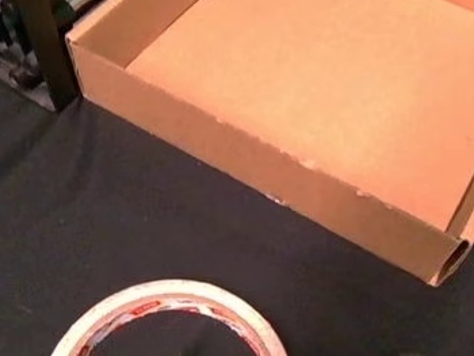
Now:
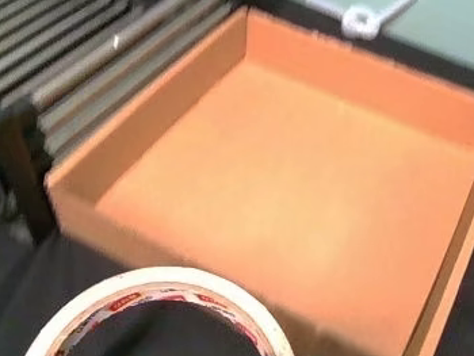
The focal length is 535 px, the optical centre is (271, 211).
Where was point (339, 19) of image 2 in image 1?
out of view
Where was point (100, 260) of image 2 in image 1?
[124, 130]
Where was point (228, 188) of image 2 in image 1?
[260, 61]
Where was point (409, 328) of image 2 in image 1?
[452, 205]
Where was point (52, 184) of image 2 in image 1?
[74, 39]
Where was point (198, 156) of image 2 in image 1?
[228, 27]
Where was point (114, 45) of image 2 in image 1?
out of view
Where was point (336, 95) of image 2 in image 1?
out of view
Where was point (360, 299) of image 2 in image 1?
[401, 175]
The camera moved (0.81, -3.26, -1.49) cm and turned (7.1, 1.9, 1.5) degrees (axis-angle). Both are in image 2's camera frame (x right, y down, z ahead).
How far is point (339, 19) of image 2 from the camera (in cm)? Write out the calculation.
Same point in image 1: out of view, so can't triangulate
Estimated depth ≈ 45.4 cm
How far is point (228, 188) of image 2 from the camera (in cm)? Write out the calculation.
Same point in image 1: (260, 61)
Lens distortion: small
Corrected for the turn = (260, 61) rotated by (-7.1, -1.9, -1.5) degrees = (240, 131)
Shift in y = 131 - 188 = -57 px
Pixels from centre = 131 - 211 = -80 px
Depth = (focal length * move down - pixels from centre * move ahead) / shift = (535 * (-3.26) - (-80) * (-1.49)) / (-57) = (-1744.1 - 119.2) / (-57) = -1863.3 / (-57) = 32.7 cm
